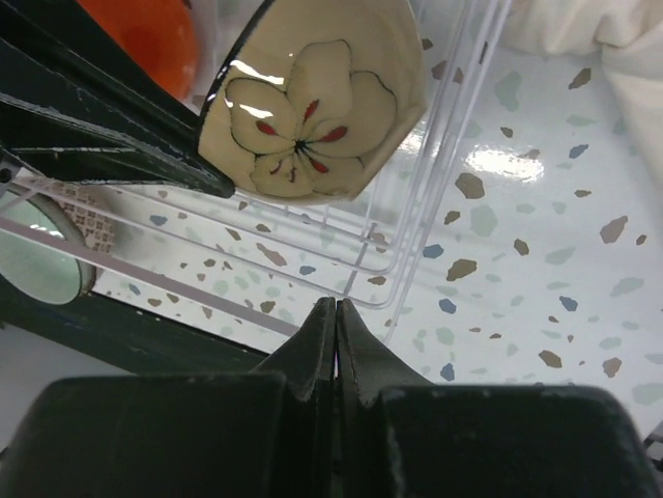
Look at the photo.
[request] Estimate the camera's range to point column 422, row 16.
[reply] Close to 23.3 centimeters.
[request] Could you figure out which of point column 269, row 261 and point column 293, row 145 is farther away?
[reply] Point column 269, row 261 is further away.
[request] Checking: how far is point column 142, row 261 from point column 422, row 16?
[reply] 33.9 centimeters or so.
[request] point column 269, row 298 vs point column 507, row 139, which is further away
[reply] Probably point column 269, row 298.
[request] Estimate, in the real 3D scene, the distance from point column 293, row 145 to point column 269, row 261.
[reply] That's roughly 23.1 centimeters.
